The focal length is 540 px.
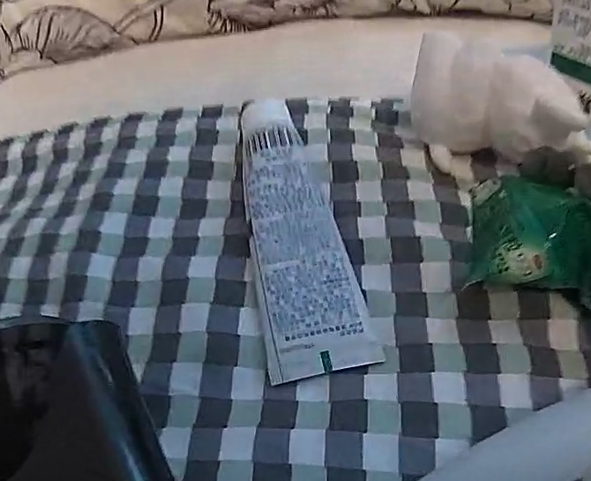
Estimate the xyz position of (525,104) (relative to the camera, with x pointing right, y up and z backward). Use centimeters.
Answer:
(7.5, 4.9, -17.0)

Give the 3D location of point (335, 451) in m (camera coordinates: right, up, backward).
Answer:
(0.010, -0.052, -0.128)

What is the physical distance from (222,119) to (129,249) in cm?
7.6

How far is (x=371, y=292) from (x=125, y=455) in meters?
0.09

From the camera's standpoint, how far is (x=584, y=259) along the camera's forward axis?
13.5 centimetres

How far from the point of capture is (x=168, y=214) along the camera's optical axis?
0.644 feet

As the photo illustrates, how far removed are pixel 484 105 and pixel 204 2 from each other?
0.659 feet

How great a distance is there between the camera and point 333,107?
23.3 cm

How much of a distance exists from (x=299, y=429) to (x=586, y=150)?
13.7 centimetres

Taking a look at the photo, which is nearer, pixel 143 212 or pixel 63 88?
pixel 143 212

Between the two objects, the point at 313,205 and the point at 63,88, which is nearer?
the point at 313,205

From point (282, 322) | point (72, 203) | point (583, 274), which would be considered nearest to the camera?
point (583, 274)

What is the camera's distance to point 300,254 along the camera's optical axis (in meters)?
0.17

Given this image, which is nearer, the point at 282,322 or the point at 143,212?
the point at 282,322

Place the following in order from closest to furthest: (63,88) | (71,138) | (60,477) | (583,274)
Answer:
(60,477)
(583,274)
(71,138)
(63,88)

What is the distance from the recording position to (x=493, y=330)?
15.0 cm

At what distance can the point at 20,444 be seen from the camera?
0.356 feet

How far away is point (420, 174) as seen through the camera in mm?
200

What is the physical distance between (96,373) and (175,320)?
0.05 metres

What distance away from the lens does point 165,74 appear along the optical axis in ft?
0.95

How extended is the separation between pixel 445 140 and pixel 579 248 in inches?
2.94

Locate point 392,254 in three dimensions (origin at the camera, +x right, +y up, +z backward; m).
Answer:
(0.031, -0.004, -0.173)

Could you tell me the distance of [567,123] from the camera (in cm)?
16.6
